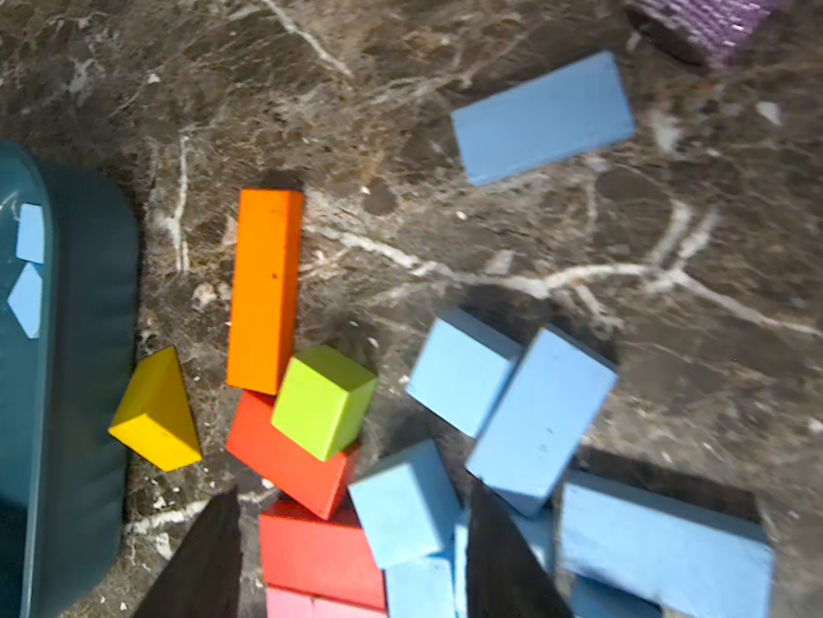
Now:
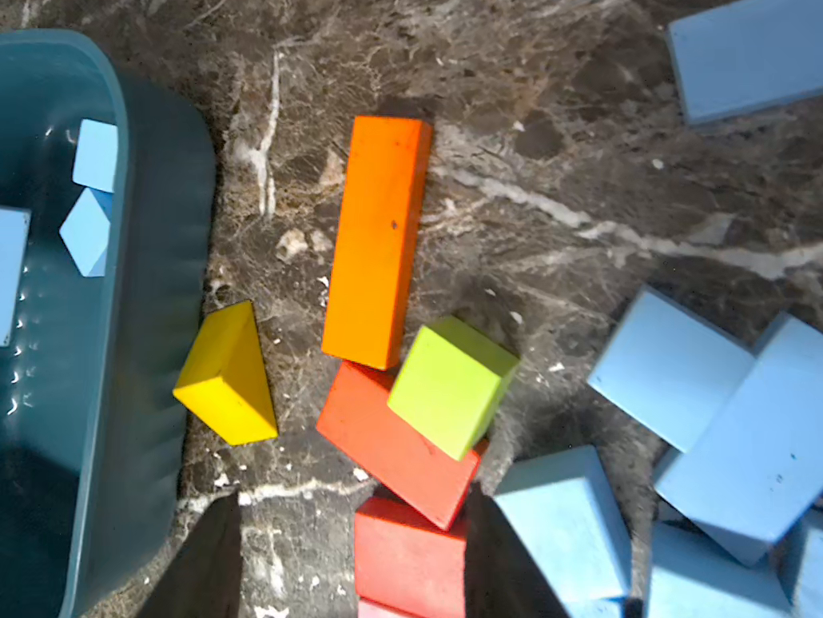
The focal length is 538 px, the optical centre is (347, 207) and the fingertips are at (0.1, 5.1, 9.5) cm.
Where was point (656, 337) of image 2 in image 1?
[450, 350]
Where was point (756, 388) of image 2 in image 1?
[521, 383]
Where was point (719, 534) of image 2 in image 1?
[510, 496]
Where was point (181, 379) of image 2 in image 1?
[116, 418]
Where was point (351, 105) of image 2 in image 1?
[242, 177]
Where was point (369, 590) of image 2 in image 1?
[274, 578]
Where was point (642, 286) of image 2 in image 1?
[444, 312]
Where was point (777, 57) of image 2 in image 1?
[521, 136]
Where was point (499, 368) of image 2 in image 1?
[349, 384]
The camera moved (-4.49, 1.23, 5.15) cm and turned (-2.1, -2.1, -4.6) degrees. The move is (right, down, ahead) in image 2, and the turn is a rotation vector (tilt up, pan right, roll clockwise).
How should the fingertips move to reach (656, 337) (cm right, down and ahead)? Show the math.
In image 1: (450, 350)
Lens distortion: small
Without the rotation = (450, 350) rotated by (2.1, 2.1, 4.6) degrees = (458, 339)
Shift in x = 458 - 656 = -198 px
Pixels from centre = 458 - 347 = 111 px
Depth = (focal length · move right - pixels from centre · move ahead) / shift = (538 · (-4.49) - 111 · 5.15) / (-198) = (-2415.62 - 571.65) / (-198) = -2987.27 / (-198) = 15.1 cm
Right of the camera ≈ 8.7 cm
Down from the camera ≈ 3.4 cm
Offset = (right, down, depth) - fingertips = (8.7, 3.4, 15.1) - (0.1, 5.1, 9.5) = (8.6, -1.7, 5.6) cm
Is that point where the fingertips would close? no
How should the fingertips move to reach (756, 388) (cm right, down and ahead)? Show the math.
In image 1: (521, 383)
Lens distortion: small
Without the rotation = (521, 383) rotated by (2.1, 2.1, 4.6) degrees = (527, 378)
Shift in x = 527 - 756 = -229 px
Pixels from centre = 527 - 347 = 180 px
Depth = (focal length · move right - pixels from centre · move ahead) / shift = (538 · (-4.49) - 180 · 5.15) / (-229) = (-2415.62 - 927) / (-229) = -3342.62 / (-229) = 14.6 cm
Right of the camera ≈ 11.1 cm
Down from the camera ≈ 4.6 cm
Offset = (right, down, depth) - fingertips = (11.1, 4.6, 14.6) - (0.1, 5.1, 9.5) = (11.0, -0.5, 5.1) cm
Is that point where the fingertips would close? no
